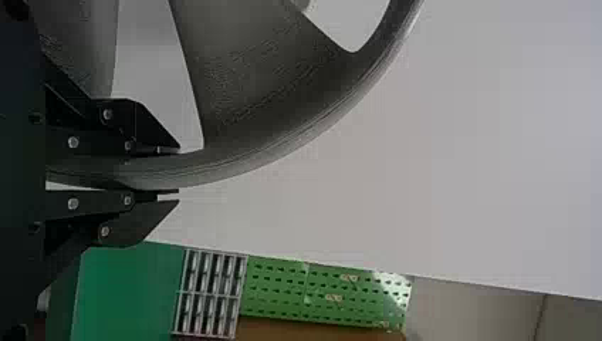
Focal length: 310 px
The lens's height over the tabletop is thirty-eight centimetres.
